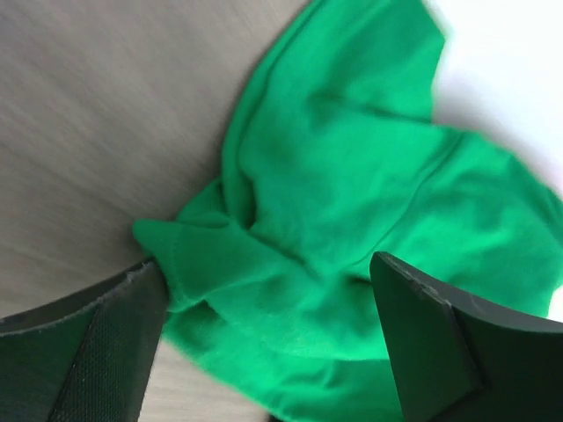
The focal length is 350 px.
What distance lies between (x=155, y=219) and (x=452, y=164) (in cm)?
18.7

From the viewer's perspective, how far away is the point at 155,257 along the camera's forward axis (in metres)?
0.13

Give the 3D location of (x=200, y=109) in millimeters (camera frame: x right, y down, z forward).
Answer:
(-33, -42, 139)

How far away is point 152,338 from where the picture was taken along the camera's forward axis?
12.6cm

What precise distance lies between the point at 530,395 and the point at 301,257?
0.12 m

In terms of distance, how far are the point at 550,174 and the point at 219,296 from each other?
11.14 inches

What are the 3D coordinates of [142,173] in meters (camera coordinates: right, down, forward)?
(-0.054, -0.015, 0.131)

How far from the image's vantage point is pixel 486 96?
24.4 centimetres

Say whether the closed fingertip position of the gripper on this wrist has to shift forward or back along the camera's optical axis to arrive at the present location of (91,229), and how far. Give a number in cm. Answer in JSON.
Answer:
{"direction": "back", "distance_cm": 2.4}

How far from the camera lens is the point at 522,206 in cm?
24.3

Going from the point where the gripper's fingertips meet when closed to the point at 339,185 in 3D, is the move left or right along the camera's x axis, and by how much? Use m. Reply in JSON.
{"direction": "right", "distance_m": 0.034}

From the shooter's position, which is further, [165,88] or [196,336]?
[196,336]

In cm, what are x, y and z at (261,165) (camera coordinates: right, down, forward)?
(-0.9, -2.2, 15.8)

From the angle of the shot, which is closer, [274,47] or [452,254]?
[274,47]

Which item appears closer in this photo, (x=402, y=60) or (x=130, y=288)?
(x=130, y=288)

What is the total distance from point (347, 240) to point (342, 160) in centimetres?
4.4

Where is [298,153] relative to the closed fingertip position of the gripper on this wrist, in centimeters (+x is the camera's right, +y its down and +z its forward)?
(1.1, -4.7, 1.7)

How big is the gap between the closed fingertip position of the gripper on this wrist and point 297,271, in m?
0.02

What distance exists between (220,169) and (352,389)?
176 millimetres

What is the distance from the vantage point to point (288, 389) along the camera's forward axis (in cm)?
21.3

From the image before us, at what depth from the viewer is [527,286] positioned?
0.24 m

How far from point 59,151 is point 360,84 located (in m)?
0.13

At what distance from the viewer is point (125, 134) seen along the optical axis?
123 millimetres

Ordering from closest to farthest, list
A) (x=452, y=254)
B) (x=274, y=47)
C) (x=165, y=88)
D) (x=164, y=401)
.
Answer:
(x=165, y=88) < (x=274, y=47) < (x=164, y=401) < (x=452, y=254)

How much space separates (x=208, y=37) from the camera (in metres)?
0.13

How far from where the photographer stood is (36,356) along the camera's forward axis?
0.06 m

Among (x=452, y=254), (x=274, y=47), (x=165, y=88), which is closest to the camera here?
(x=165, y=88)
